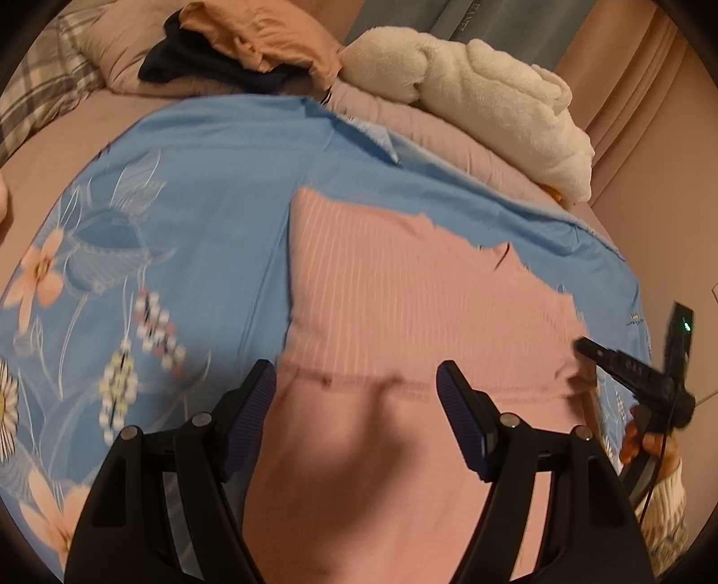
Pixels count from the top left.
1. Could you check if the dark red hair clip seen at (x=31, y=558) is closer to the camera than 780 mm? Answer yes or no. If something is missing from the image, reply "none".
none
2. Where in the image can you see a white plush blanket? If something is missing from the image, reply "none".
(x=471, y=90)
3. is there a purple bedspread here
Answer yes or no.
no
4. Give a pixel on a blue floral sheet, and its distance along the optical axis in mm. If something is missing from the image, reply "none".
(x=179, y=189), 195 mm
